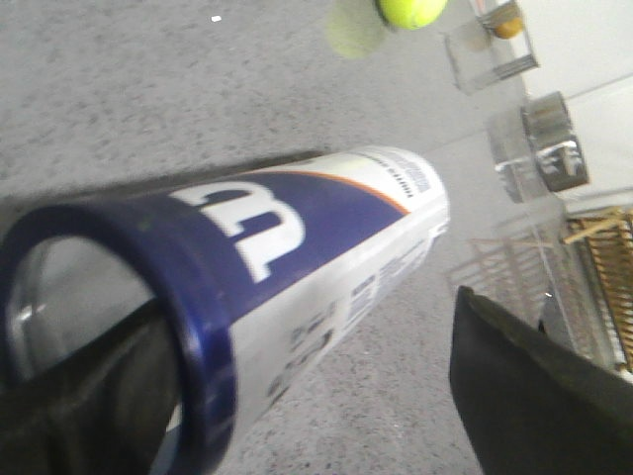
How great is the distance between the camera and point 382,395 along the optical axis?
0.958ft

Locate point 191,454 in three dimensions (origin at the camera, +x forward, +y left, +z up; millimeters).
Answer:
(100, 26, -49)

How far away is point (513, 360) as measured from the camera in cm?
8.4

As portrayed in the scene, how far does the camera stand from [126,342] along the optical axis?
0.277ft

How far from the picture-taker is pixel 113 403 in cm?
7.8

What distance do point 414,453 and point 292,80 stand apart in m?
0.246

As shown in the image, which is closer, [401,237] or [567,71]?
[401,237]

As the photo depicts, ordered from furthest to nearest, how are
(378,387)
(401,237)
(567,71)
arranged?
(567,71) > (378,387) > (401,237)

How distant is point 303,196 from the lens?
16.0 centimetres

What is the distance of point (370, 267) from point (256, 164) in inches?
4.07

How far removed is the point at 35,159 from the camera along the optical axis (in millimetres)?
158

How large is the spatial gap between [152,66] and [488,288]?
0.433 metres

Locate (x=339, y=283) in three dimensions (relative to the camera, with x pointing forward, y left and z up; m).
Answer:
(0.153, -0.007, -0.021)

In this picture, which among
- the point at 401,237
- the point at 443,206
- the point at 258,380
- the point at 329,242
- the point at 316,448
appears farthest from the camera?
the point at 443,206

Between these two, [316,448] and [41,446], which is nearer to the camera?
[41,446]

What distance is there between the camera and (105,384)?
76 millimetres

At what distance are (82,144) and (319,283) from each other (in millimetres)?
100

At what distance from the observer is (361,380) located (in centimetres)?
27.8

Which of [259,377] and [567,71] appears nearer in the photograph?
[259,377]

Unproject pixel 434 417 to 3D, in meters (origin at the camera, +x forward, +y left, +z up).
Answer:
(0.341, -0.082, -0.141)

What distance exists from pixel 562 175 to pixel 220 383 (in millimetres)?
1069

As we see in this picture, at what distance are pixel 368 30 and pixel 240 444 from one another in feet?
1.198

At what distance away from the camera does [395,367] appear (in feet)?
1.031
